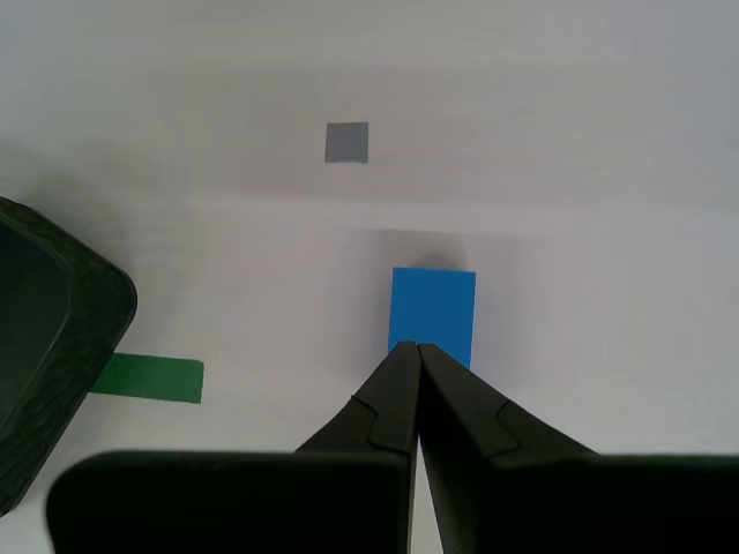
Distance of the spot at pixel (440, 105) from the lens?
1: 56.0 cm
2: 25.9 cm
3: 120.9 cm
4: 261.3 cm
Answer:
2
Is the spot at pixel (131, 426) in excess of 60 cm from the lens?
1: Yes
2: No
Answer:
2
How far are the spot at pixel (196, 128) and the spot at pixel (666, 204) from each other?
1: 19.1 cm
2: 27.8 cm
Answer:
2
